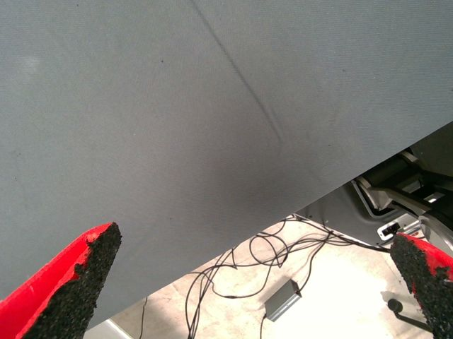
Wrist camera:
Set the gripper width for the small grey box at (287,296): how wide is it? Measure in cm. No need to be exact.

10 cm

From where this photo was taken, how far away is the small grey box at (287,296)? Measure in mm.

1370 mm

